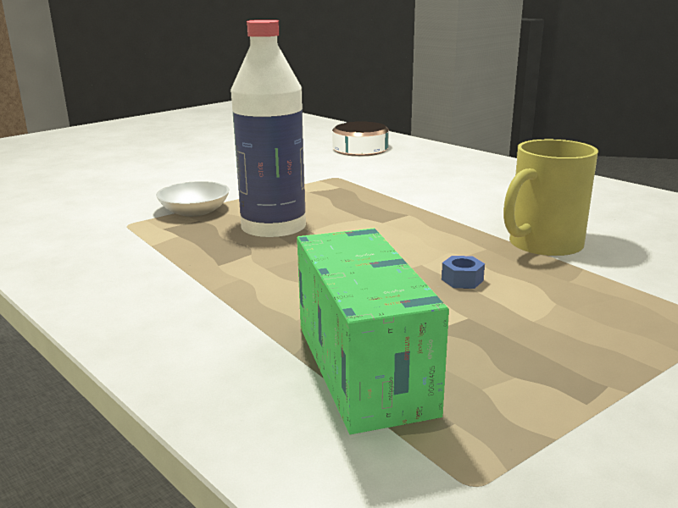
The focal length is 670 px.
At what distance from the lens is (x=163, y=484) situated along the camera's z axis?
1.351m

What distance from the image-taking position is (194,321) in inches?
20.85

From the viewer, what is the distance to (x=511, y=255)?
0.642m

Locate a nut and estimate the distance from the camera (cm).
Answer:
[463,272], 57.1 cm

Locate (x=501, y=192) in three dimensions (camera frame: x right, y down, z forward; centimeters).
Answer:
(19.9, -7.5, 82.0)

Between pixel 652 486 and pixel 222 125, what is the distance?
97.6cm

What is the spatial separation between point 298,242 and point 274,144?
0.203 metres

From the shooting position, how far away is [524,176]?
0.605 metres

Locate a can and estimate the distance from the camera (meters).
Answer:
(360, 139), 0.970 meters

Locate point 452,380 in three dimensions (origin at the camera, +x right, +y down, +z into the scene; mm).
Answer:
(76, 85, 449)

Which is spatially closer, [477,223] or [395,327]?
[395,327]

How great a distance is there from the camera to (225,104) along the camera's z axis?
1.371 metres

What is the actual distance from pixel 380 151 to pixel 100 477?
906 mm

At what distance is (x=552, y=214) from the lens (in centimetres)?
62.4

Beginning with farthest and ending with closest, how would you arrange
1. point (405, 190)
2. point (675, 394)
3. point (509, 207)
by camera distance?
point (405, 190), point (509, 207), point (675, 394)

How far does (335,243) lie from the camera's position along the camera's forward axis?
0.472 meters

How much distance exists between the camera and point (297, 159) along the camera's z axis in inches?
26.63

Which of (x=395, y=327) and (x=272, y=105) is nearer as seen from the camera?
(x=395, y=327)

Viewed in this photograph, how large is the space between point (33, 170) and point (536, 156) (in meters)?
0.687

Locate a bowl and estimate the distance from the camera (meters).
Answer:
(193, 195), 0.793 meters

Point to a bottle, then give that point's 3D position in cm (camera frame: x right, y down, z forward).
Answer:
[269, 138], at (-6.8, -11.3, 65.2)
